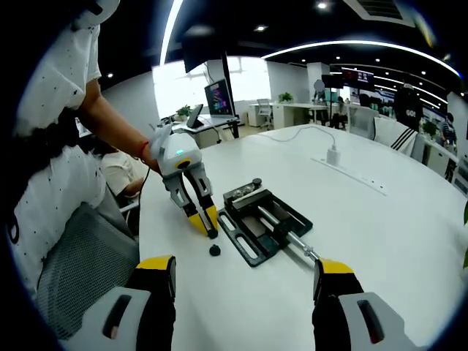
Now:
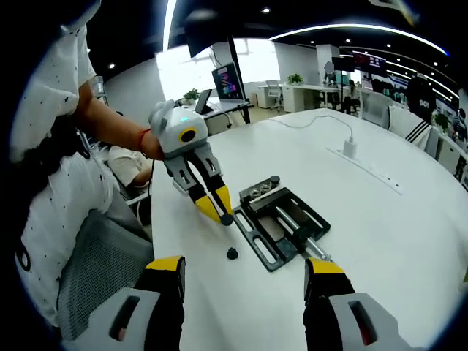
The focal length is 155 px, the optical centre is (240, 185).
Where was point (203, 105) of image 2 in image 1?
[194, 119]
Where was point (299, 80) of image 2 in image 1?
[289, 98]
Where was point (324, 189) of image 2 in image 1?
[306, 193]
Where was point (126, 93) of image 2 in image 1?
[121, 105]
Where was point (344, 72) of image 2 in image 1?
[333, 89]
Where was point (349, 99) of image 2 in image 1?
[338, 116]
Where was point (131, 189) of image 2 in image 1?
[120, 199]
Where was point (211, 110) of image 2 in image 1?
[202, 125]
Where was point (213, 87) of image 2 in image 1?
[204, 103]
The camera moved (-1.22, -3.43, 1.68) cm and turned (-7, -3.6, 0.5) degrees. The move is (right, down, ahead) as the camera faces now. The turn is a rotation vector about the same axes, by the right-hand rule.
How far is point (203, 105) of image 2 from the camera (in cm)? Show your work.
In image 1: (194, 119)
Lens distortion: too large to triangulate
Depth: about 73.3 cm
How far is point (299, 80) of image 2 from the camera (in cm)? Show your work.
In image 1: (289, 98)
Lens distortion: too large to triangulate
Depth: about 302.2 cm
